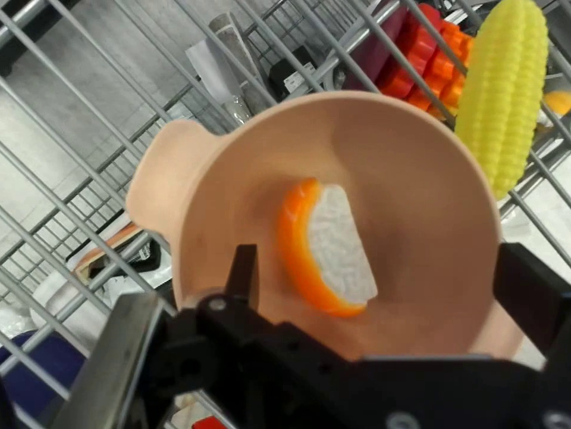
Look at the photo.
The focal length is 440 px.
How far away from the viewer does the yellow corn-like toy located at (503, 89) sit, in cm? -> 18.5 centimetres.
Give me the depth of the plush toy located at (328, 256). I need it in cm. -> 19.3 centimetres.
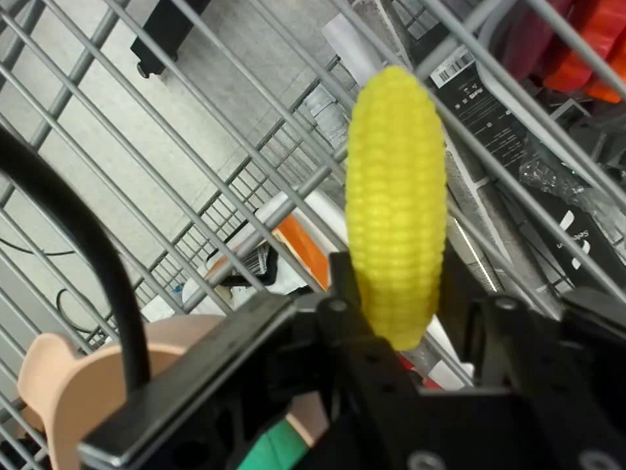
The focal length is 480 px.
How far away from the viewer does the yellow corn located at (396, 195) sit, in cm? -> 14.4 centimetres.
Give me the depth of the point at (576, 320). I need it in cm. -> 12.0 centimetres.
